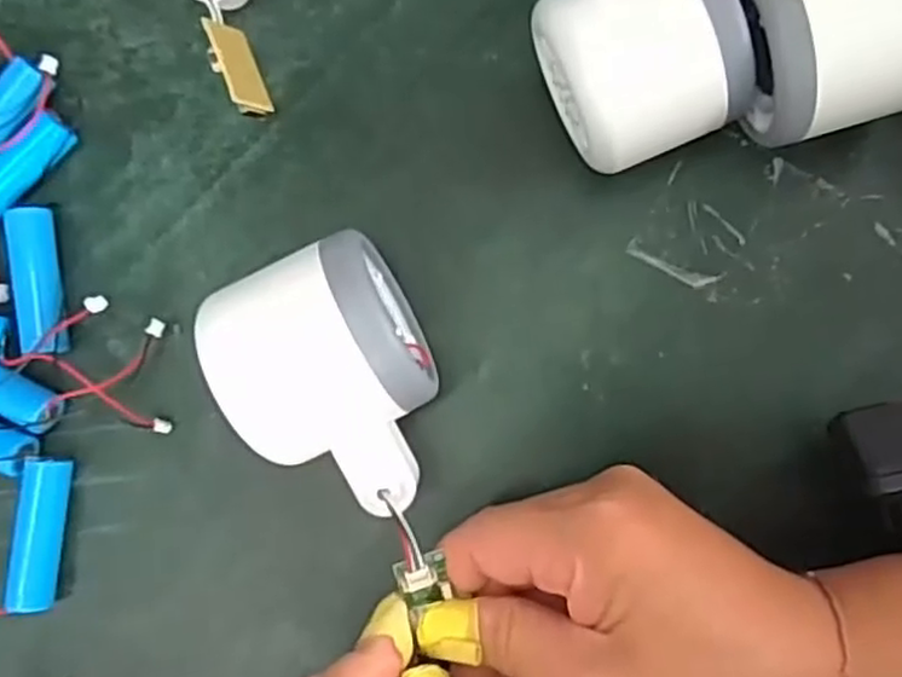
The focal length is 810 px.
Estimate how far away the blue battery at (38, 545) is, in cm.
27.0
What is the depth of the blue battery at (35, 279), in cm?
27.5
